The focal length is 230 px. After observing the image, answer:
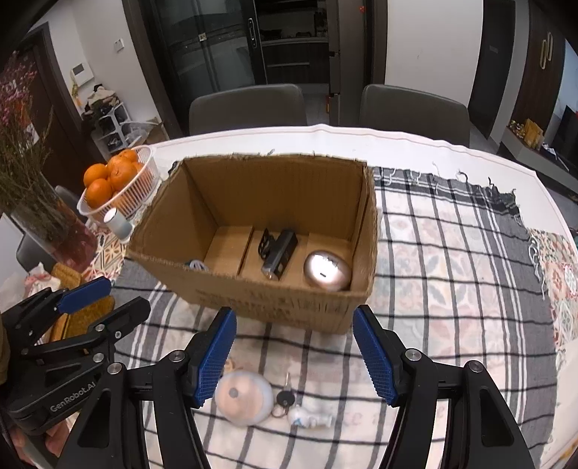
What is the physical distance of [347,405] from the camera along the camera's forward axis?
8.18 inches

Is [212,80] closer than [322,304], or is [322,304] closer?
[322,304]

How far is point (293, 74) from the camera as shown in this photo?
265.0 centimetres

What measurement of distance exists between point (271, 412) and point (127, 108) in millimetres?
2091

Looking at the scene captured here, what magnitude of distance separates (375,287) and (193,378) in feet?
0.919

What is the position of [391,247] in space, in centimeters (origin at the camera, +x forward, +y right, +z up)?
(32.9, 15.7, -1.8)

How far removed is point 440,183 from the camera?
1.340ft

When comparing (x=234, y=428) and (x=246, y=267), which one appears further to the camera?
(x=246, y=267)

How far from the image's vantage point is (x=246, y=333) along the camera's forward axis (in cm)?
27.7

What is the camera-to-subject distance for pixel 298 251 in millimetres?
331

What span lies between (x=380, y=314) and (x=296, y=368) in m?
0.128

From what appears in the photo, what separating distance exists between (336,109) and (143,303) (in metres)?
1.720

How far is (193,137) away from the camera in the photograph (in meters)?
0.644

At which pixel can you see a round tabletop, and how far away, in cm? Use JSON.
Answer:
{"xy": [421, 143], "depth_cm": 50.5}

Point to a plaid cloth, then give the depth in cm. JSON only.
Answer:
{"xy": [458, 255], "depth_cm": 30.4}

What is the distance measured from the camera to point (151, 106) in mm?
1319

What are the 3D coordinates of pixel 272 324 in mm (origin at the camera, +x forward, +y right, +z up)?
(281, -22, -117)

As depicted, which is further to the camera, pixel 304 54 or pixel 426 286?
pixel 304 54

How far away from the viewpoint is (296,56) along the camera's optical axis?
8.005 feet

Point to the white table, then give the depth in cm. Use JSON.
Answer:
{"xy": [402, 151], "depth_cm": 48.4}
